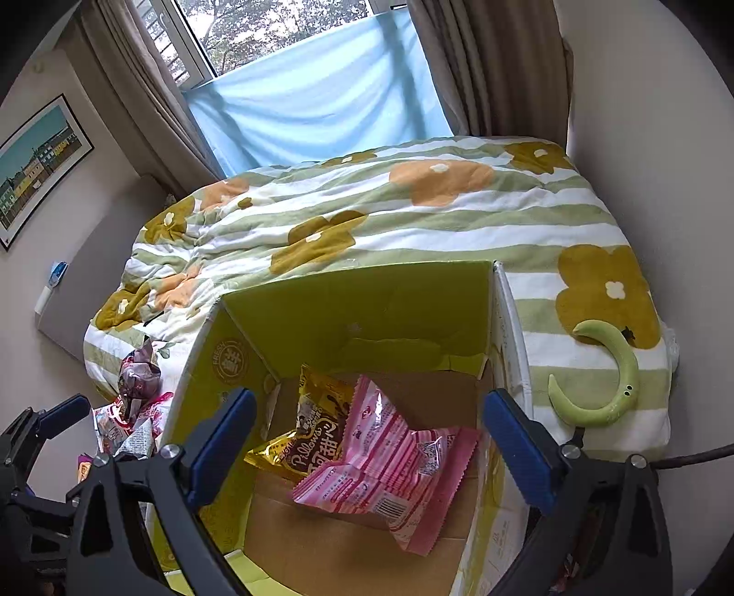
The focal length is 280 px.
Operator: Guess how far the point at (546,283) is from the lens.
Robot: 44.8 cm or so.
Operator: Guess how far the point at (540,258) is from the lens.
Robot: 47.6 cm or so.
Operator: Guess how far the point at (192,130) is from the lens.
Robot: 100.3 cm or so.
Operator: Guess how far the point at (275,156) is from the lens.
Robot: 123.6 cm or so.
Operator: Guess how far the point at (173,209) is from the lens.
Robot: 101.6 cm or so.
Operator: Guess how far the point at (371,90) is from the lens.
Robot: 93.7 cm or so.
